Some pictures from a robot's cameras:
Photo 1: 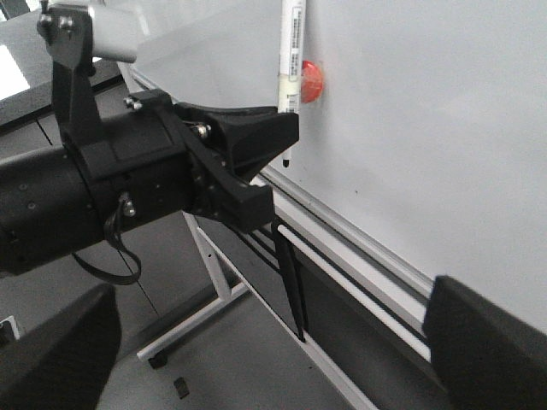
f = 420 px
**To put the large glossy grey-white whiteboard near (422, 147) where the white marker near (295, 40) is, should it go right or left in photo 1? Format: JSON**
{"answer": "left"}

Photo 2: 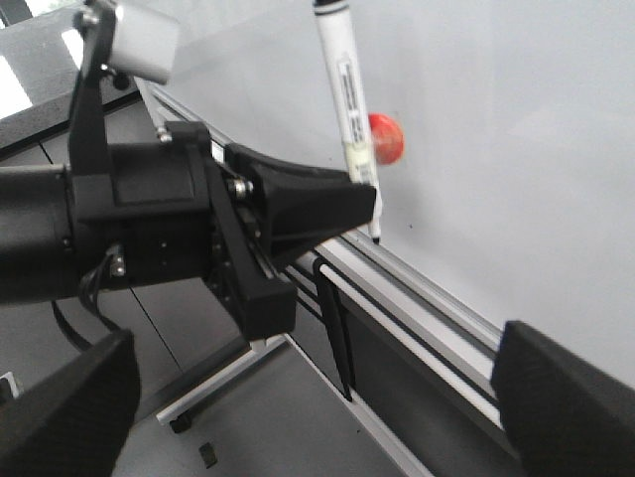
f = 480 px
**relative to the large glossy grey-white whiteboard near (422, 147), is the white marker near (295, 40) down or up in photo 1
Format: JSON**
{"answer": "up"}

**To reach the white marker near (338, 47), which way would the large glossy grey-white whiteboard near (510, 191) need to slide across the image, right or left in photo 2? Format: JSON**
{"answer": "left"}

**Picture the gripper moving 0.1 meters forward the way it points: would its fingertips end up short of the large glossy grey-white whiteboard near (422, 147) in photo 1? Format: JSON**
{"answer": true}

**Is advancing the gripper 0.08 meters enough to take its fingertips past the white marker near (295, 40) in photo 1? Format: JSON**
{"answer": false}

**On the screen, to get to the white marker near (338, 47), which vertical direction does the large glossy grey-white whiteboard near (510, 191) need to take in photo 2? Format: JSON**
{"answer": "up"}

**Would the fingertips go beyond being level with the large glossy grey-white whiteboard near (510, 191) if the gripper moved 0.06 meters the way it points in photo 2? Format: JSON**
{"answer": false}

